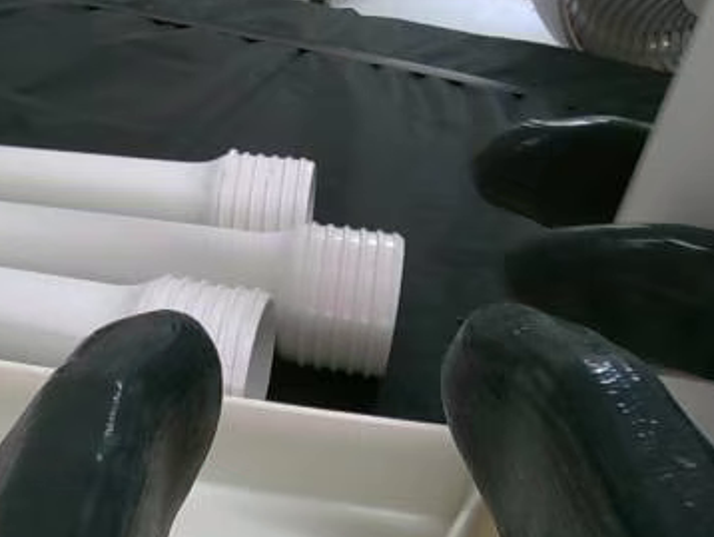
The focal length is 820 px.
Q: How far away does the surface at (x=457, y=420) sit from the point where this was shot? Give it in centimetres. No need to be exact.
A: 10
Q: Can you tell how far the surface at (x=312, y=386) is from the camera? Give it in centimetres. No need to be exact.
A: 24
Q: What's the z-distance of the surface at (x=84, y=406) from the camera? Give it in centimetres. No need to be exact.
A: 7
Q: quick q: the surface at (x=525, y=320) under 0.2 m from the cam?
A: yes
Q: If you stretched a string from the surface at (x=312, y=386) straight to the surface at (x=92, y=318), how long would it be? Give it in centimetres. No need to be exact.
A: 7
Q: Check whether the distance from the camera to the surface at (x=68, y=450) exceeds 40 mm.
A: yes
